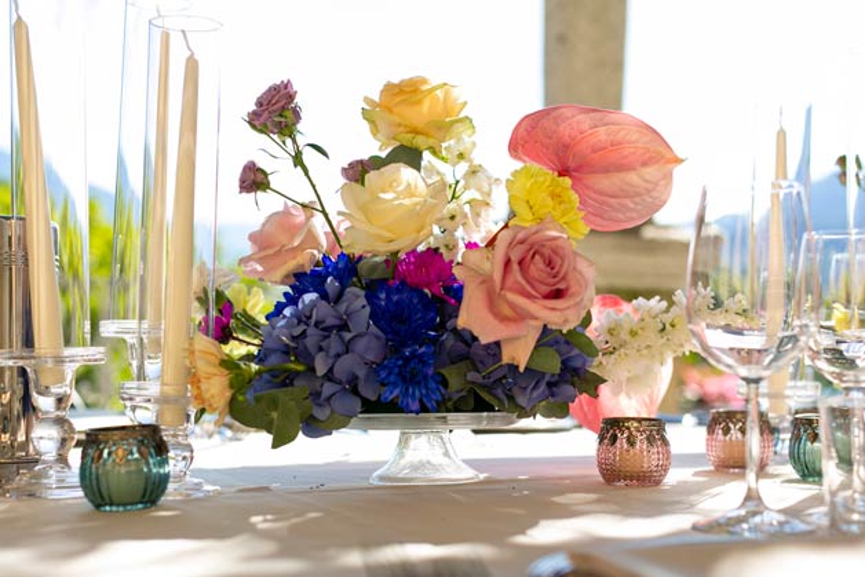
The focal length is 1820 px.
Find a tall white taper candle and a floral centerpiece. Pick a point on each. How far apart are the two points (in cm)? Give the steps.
Tall white taper candle: at (179, 255), depth ≈ 153.1 cm
Floral centerpiece: at (426, 267), depth ≈ 155.9 cm
Offset in the image plane ≈ 20.8 cm
Depth offset = 155.9 - 153.1 = 2.8 cm
Distance = √(offset in the image plane² + depth offset²) = √(20.8² + 2.8²) = 21.0 cm
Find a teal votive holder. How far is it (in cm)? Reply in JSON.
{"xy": [124, 467], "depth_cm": 139.4}
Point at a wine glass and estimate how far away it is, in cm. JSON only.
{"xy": [747, 316], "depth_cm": 131.1}
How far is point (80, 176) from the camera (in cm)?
155.1
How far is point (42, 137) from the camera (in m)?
1.536
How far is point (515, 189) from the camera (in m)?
1.531
